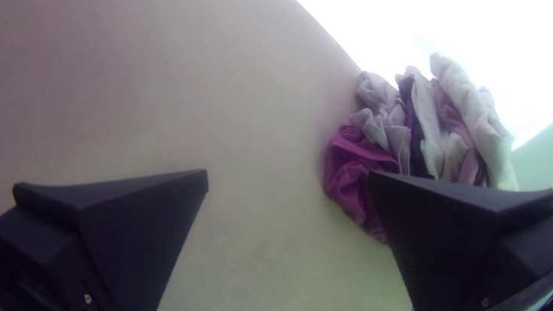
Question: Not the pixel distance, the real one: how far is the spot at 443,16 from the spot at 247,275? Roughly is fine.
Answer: About 0.65m.

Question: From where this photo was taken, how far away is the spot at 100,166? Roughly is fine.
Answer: About 0.13m from the camera.

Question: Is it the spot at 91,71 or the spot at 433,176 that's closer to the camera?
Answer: The spot at 91,71 is nearer the lens.

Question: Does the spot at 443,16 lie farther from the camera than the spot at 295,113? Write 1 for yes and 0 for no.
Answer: 1

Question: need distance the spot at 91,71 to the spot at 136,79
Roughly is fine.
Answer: 0.04m or so.

